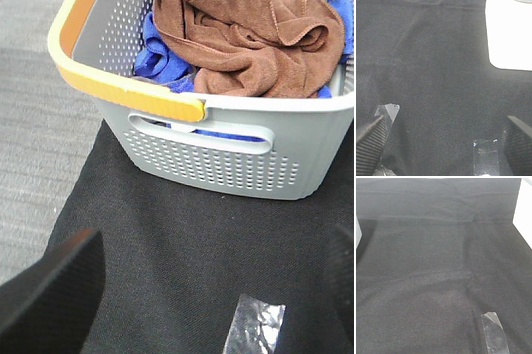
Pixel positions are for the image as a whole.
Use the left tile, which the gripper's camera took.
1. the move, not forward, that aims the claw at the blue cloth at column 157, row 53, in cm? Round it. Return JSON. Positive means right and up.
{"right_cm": -7, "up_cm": 2}
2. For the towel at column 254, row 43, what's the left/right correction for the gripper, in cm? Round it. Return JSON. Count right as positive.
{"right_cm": 5}
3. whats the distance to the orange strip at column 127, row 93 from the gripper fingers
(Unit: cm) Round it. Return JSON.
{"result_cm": 18}
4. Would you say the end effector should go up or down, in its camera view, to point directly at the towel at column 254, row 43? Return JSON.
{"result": "up"}
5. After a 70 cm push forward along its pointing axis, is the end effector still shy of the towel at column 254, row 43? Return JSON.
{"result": false}
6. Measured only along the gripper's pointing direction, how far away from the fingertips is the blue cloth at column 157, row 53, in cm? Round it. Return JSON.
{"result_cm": 38}
